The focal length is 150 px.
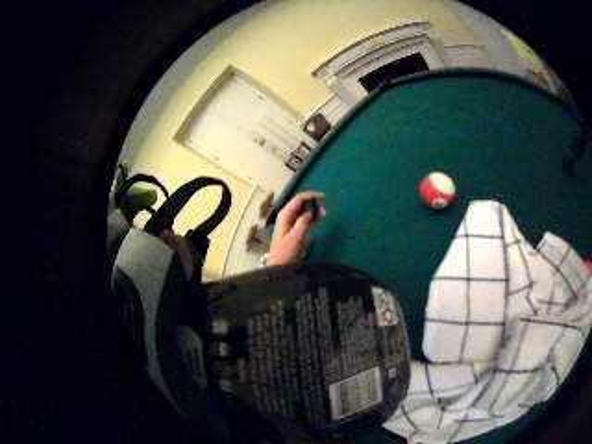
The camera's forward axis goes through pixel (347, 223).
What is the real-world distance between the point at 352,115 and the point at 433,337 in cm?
104.9

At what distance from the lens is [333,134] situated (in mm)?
778

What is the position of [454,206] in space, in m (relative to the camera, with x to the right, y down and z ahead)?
(0.183, -0.031, 0.217)

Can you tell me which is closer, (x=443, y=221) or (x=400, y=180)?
(x=443, y=221)

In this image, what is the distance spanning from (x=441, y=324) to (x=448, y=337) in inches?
0.85

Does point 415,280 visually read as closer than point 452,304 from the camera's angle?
No

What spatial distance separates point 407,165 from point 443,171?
3.62 inches

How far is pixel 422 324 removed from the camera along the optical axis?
16.6 centimetres

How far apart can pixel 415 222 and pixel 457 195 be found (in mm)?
97

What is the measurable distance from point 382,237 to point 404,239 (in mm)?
47

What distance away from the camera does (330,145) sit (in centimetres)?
79.2

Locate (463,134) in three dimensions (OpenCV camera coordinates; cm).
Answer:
(29.2, -22.7, 26.0)

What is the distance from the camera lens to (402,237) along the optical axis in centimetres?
25.9

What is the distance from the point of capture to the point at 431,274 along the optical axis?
0.20 m

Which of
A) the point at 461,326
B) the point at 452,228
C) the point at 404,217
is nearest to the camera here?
the point at 461,326

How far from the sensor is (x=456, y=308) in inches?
5.40

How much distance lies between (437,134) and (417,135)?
6.3 centimetres

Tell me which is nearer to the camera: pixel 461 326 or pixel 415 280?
pixel 461 326

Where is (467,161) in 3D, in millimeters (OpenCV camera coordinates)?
(248, -129, 231)

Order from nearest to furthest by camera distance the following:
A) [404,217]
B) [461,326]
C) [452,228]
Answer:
[461,326], [452,228], [404,217]

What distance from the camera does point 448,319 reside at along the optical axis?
0.449 feet

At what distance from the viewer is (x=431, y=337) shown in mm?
139

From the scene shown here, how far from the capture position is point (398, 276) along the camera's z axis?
0.23m
